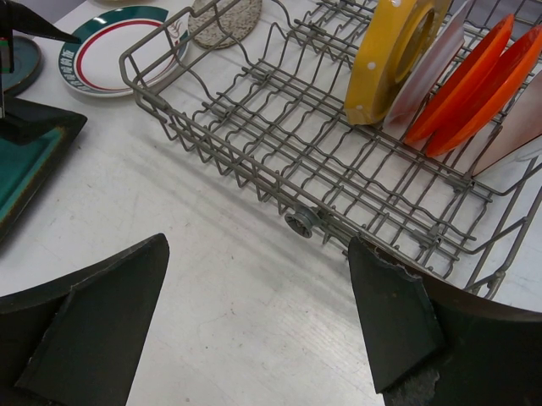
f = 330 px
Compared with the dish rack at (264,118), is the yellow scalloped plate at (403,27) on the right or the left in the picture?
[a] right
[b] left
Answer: a
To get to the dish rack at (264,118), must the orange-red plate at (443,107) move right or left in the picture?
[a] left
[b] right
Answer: a
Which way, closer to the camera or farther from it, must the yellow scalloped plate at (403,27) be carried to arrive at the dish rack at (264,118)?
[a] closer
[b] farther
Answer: b
